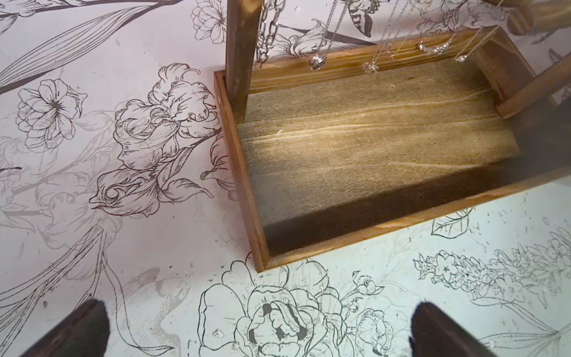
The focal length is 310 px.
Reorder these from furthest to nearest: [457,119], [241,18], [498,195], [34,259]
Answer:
1. [457,119]
2. [498,195]
3. [34,259]
4. [241,18]

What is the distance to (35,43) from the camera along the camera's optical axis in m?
0.26

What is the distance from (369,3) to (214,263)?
319mm

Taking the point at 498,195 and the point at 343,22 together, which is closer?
the point at 498,195

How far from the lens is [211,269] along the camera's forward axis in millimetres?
235

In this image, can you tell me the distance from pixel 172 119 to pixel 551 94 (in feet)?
1.12

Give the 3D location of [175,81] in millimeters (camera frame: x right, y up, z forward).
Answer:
(-104, 85, 277)

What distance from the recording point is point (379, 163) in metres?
0.29

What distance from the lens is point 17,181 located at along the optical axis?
225 mm

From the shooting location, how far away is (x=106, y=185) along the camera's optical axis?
0.778 feet

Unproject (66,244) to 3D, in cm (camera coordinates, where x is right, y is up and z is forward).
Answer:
(-15.9, -4.4, 22.0)

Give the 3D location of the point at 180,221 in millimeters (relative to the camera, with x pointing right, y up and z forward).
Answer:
(-82, -30, 241)

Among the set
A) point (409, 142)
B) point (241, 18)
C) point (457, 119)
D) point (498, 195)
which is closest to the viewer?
point (241, 18)

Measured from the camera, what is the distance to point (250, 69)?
0.675 feet

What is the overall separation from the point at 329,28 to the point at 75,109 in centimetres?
26.3

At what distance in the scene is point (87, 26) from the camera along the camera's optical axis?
0.28m

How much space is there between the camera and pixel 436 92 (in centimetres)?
32.7

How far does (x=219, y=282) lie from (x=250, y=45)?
6.21 inches

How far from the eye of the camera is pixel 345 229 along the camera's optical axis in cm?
26.2

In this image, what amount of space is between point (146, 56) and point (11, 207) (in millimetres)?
159

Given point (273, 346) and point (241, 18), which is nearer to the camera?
point (241, 18)

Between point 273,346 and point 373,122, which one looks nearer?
point 273,346

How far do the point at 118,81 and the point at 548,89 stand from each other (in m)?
0.39
